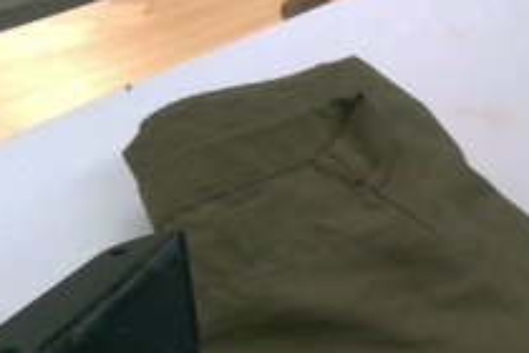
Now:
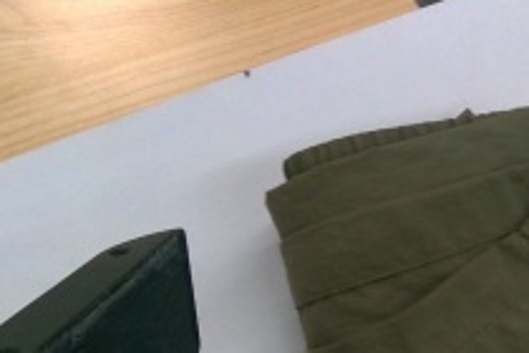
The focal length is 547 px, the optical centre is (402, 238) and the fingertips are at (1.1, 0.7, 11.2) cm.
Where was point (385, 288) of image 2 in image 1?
[215, 204]
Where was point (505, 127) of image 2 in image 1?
[310, 79]
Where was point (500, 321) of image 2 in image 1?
[315, 221]
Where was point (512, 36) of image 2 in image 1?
[365, 34]
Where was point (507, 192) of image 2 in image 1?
[314, 125]
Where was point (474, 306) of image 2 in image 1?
[292, 211]
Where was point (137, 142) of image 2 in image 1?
[34, 148]
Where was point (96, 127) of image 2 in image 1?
out of view
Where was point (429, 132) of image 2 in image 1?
[244, 87]
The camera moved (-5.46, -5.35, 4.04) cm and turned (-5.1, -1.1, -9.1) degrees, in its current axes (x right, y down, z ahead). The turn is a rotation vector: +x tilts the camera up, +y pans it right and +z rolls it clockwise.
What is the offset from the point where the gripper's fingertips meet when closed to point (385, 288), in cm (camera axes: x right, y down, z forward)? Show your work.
Match in image 1: (215, 204)
Lens distortion: small
Without the rotation = (215, 204) rotated by (5.1, 1.1, 9.1) degrees = (236, 127)
Parallax in y = 127 - 288 = -161 px
Pixels from centre = 127 - 238 = -111 px
Depth = (focal length * move down - pixels from centre * move ahead) / parallax = (547 * (-5.35) - (-111) * 4.04) / (-161) = (-2926.45 - (-448.44)) / (-161) = -2478.01 / (-161) = 15.4 cm
Right of the camera = (x - centre x) * depth / focal length = (385 - 402) * 15.4 / 547 = -0.5 cm
Down from the camera = (y - centre y) * depth / focal length = (288 - 238) * 15.4 / 547 = 1.4 cm
From the fingertips = (right, down, depth) - fingertips = (-0.5, 1.4, 15.4) - (1.1, 0.7, 11.2) = (-1.6, 0.7, 4.2) cm
Between the fingers? no
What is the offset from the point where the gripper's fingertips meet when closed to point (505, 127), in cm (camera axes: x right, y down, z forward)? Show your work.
Match in image 1: (310, 79)
Lens distortion: small
Without the rotation = (310, 79) rotated by (5.1, 1.1, 9.1) degrees = (349, 13)
Parallax in x = 349 - 505 = -156 px
Pixels from centre = 349 - 402 = -53 px
Depth = (focal length * move right - pixels from centre * move ahead) / parallax = (547 * (-5.46) - (-53) * 4.04) / (-156) = (-2986.62 - (-214.12)) / (-156) = -2772.5 / (-156) = 17.8 cm
Right of the camera = (x - centre x) * depth / focal length = (505 - 402) * 17.8 / 547 = 3.4 cm
Down from the camera = (y - centre y) * depth / focal length = (127 - 238) * 17.8 / 547 = -3.6 cm
From the fingertips = (right, down, depth) - fingertips = (3.4, -3.6, 17.8) - (1.1, 0.7, 11.2) = (2.3, -4.3, 6.6) cm
Between the fingers? no
